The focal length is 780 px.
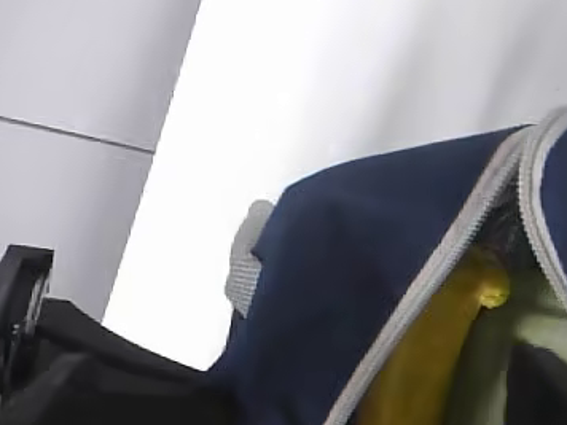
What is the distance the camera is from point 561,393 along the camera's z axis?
9.8cm

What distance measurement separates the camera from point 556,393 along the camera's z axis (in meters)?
0.099

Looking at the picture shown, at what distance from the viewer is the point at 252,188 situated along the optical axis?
62.7 cm

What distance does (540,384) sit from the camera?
0.102 meters

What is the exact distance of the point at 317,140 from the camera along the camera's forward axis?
56.9 cm

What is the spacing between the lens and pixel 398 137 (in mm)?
501

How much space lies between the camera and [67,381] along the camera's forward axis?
10.5 cm

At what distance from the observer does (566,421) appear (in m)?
0.094

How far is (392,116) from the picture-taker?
510 mm
